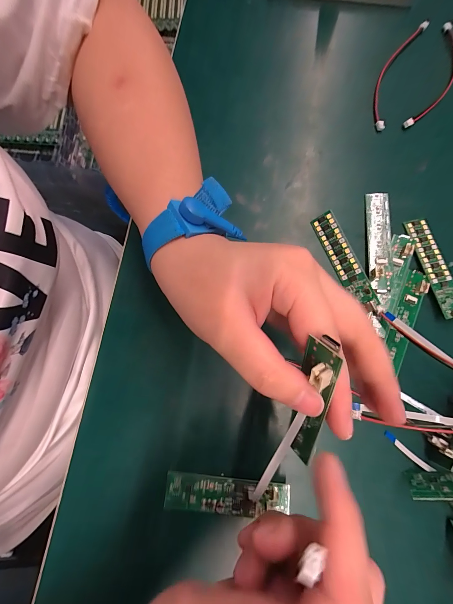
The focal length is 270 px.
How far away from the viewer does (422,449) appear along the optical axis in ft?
0.632

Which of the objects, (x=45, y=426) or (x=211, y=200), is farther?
(x=45, y=426)

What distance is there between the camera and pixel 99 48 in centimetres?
18.3

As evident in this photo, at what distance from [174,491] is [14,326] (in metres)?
0.148

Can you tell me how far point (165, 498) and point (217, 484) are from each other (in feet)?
0.119

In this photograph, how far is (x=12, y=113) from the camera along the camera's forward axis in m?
0.192

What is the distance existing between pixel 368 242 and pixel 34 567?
1.033m

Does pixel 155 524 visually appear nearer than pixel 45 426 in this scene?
Yes

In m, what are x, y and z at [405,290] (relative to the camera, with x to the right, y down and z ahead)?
(0.138, -0.009, 0.208)

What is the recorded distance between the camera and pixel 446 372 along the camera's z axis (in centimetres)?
19.9

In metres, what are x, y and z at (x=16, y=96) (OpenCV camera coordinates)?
(-0.143, -0.140, 0.183)

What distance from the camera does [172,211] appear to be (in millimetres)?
151

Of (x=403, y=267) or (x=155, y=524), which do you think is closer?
(x=155, y=524)

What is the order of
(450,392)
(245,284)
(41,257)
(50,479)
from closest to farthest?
(245,284), (41,257), (450,392), (50,479)

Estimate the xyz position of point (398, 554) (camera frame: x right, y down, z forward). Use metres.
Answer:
(0.118, 0.173, 0.185)

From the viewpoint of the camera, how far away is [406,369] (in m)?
0.213

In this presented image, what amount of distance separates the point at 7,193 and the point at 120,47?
0.129 meters

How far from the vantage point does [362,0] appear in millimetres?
271

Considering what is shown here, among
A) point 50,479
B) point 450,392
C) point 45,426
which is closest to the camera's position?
point 450,392

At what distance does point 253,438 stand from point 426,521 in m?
0.131

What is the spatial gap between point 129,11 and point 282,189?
16.8cm

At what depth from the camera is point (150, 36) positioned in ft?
0.639

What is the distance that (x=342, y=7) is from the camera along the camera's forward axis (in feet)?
0.900
